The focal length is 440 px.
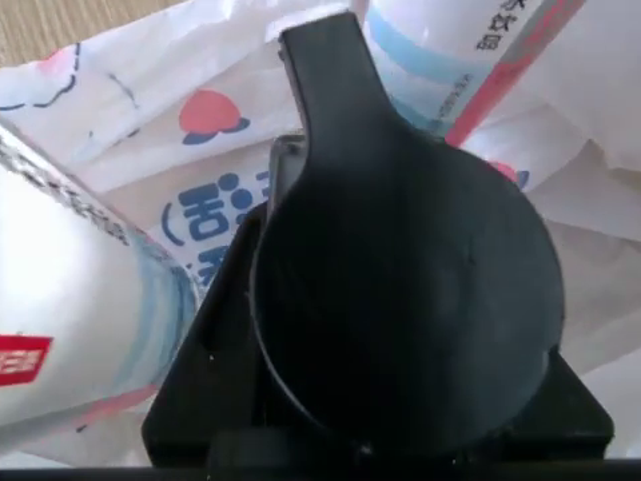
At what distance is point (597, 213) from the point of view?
0.639 ft

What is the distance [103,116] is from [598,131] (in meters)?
0.215

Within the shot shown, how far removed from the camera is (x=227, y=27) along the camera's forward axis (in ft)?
0.631

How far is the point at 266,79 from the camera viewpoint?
0.196 m

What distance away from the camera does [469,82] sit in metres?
0.114

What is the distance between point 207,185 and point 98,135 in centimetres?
4.7

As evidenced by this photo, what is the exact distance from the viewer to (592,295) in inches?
7.20

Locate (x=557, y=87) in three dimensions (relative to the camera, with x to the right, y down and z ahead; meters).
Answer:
(0.107, -0.069, 0.200)

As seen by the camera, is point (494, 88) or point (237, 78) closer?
point (494, 88)

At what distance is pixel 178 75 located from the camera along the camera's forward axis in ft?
0.607

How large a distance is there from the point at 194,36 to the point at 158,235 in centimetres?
8.8

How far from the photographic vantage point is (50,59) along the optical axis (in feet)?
0.514

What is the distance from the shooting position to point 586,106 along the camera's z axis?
0.199 meters

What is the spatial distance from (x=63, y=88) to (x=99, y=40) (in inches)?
0.98

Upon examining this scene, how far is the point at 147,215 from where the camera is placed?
0.178 m

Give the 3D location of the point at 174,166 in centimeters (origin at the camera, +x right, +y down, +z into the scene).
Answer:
(-6.2, -3.1, 18.2)

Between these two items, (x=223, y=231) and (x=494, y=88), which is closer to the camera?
(x=494, y=88)

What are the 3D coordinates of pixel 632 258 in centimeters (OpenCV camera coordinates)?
(13.1, 0.8, 18.7)

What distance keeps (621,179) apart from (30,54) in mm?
258

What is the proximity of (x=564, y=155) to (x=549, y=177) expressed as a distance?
1.3 centimetres

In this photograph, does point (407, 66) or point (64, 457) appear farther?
point (64, 457)
